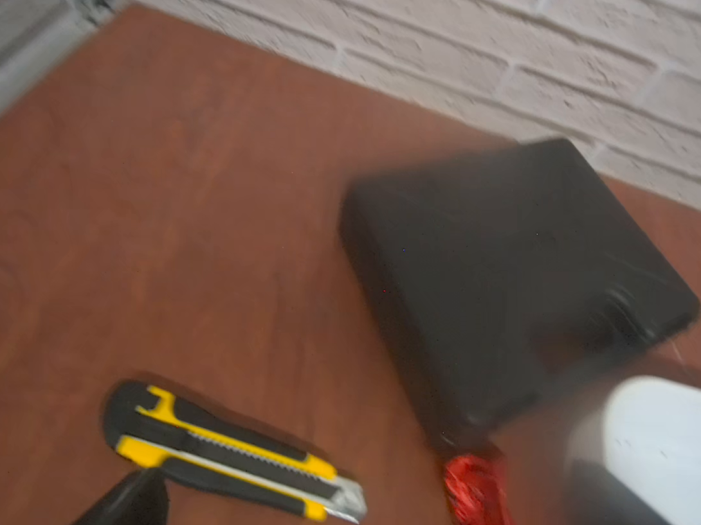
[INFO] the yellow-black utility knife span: 163 mm
